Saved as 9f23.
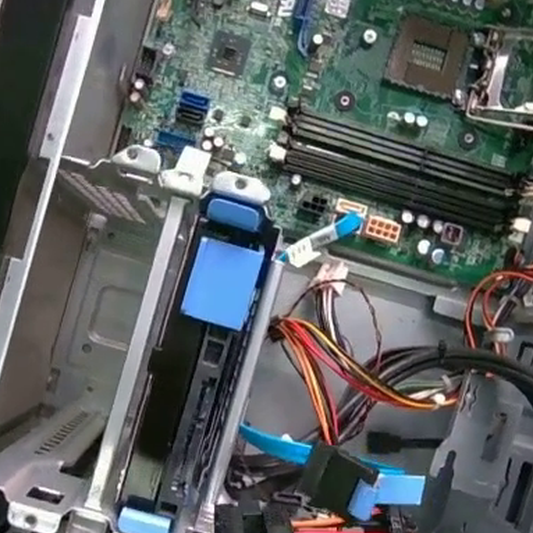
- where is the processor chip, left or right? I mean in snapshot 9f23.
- Right.
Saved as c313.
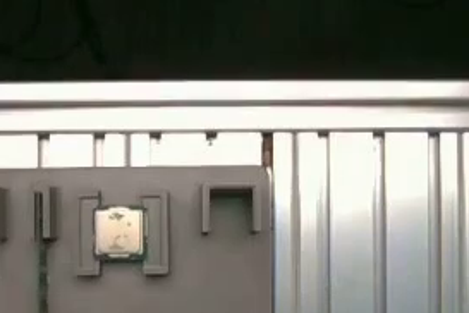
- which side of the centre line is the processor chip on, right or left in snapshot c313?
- Left.
